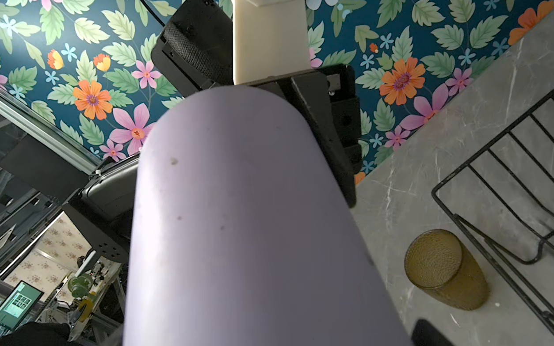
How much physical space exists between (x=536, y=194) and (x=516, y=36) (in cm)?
40.5

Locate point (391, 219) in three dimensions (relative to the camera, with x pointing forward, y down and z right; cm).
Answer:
(56.6, 8.1, 21.4)

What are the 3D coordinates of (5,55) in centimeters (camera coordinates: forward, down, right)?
(66.1, -25.4, -62.7)

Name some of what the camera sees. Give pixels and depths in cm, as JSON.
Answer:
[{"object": "olive-brown tumbler", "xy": [445, 271], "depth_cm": 34.3}]

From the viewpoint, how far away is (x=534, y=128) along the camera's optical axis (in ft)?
1.490

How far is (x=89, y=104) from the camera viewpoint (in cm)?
71.0

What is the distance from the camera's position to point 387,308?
2.87 inches

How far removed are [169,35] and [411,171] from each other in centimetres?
52.2

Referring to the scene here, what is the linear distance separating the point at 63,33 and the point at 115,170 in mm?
488

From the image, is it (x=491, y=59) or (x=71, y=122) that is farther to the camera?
(x=71, y=122)

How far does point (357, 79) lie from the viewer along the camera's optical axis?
665 millimetres

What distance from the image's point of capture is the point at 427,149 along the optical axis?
0.599 metres

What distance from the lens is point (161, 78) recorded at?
26.66 inches

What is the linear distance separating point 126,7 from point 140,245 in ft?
2.277

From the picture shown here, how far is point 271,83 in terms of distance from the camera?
0.162 meters

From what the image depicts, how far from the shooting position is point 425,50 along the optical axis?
639 millimetres

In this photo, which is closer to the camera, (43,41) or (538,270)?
(538,270)

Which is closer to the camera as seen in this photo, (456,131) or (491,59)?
(456,131)
